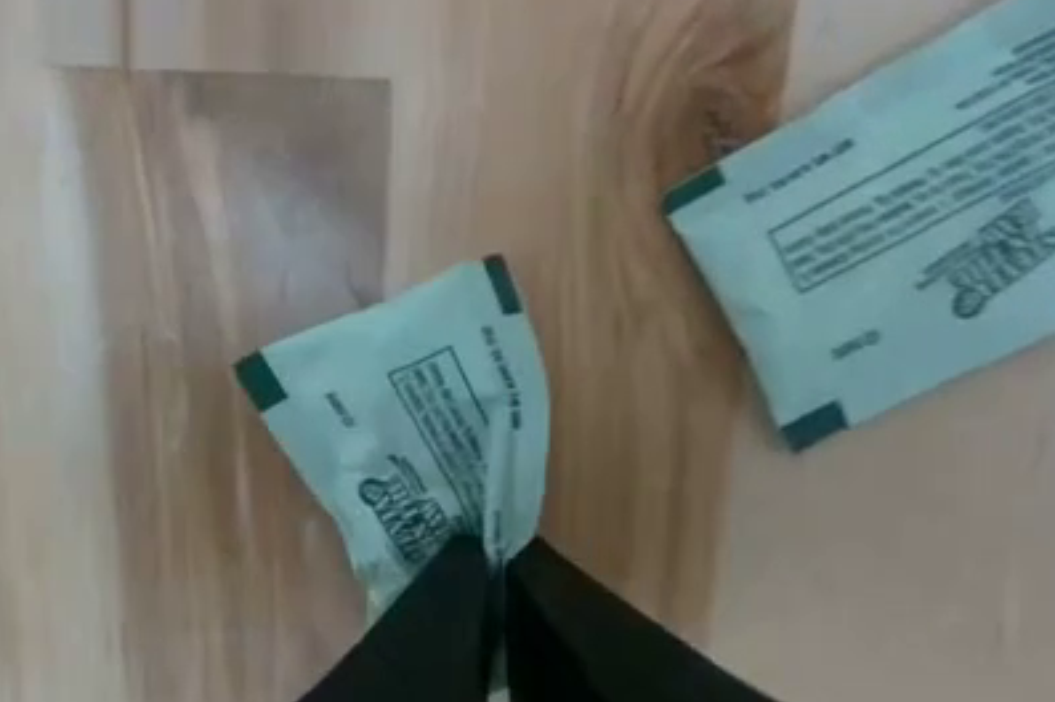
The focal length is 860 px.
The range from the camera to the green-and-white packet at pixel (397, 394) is 10.0 cm.
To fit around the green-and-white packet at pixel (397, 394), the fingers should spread 3.0 cm.
